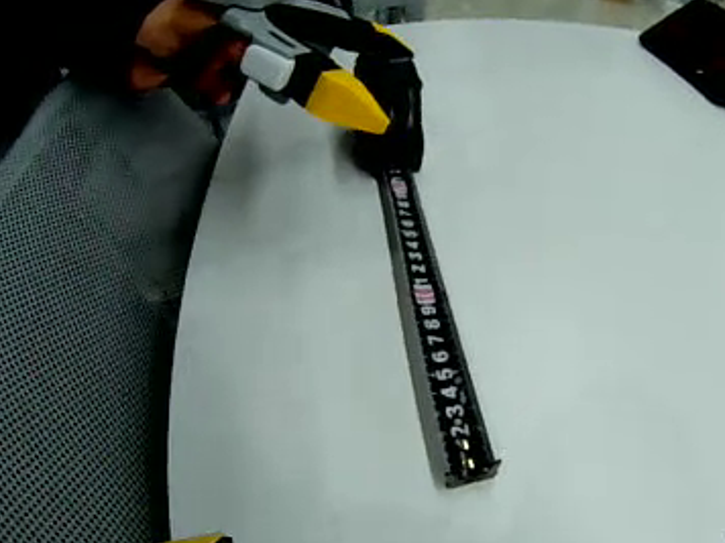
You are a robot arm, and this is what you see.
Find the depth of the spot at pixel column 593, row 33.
approx. 53.2 cm
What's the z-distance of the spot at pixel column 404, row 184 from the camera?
approx. 30.7 cm
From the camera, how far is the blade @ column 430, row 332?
approx. 21.9 cm
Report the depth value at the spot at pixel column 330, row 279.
approx. 26.9 cm
